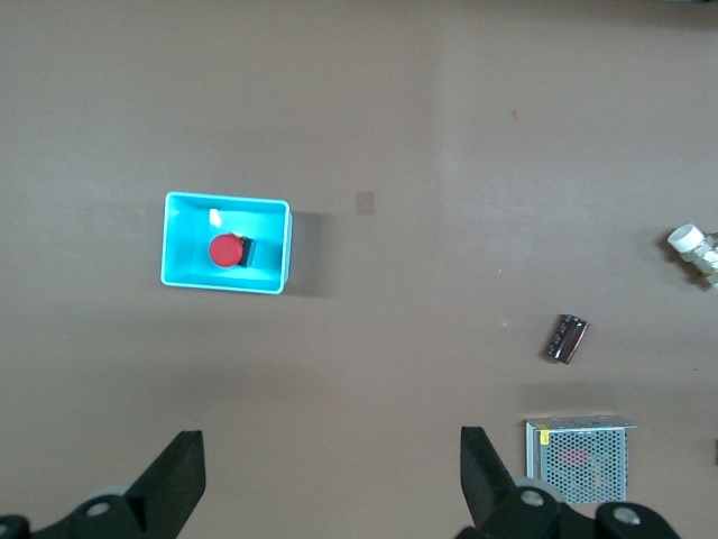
In image space from the wrist cam, does the gripper go up or down toward the red cap?
Up
In this picture, the red cap is left of the gripper or right?
Left
In the direction the fingers point, how far is the red cap ahead of the jaws, in centimetres?
~33.9 centimeters
